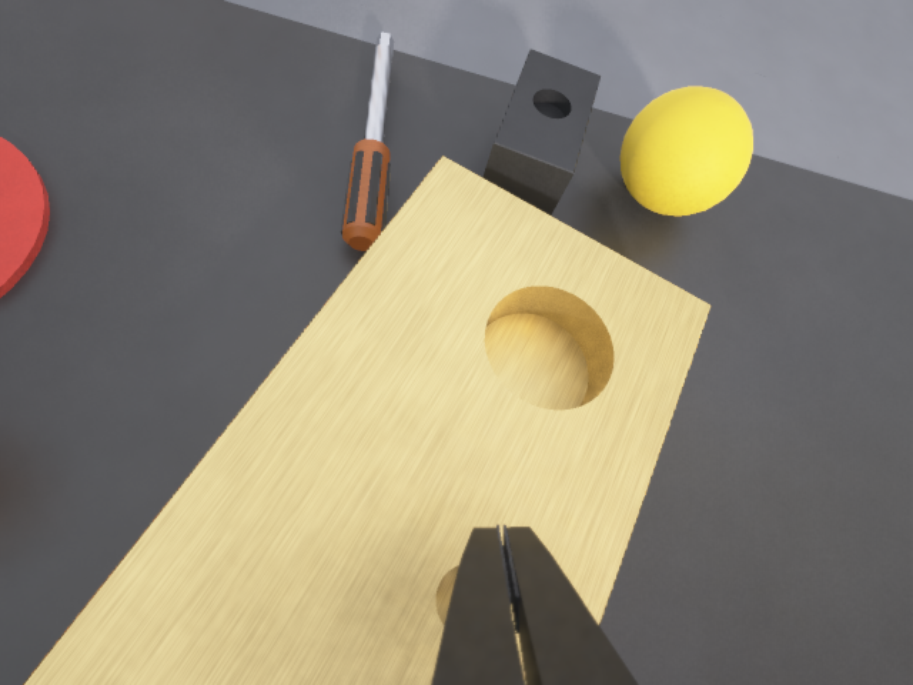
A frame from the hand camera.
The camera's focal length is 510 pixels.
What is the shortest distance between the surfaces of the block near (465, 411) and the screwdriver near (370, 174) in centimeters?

0.7

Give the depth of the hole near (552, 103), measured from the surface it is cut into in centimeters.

0.7

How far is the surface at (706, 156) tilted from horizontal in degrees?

49

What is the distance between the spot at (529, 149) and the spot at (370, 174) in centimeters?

6.8

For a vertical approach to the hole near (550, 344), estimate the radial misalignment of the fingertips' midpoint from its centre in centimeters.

7.1

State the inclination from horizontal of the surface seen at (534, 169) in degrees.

90

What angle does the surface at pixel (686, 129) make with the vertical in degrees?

52

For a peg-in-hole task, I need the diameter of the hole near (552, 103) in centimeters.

1.7

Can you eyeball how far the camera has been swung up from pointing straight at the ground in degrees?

26

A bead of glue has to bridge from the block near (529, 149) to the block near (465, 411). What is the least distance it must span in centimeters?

1.3

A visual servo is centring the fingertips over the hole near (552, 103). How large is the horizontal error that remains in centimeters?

18.0

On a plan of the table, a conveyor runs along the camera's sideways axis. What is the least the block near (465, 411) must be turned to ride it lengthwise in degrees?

61

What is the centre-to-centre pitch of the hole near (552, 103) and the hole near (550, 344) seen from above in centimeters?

11.1

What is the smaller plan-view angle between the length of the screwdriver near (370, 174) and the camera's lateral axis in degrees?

89

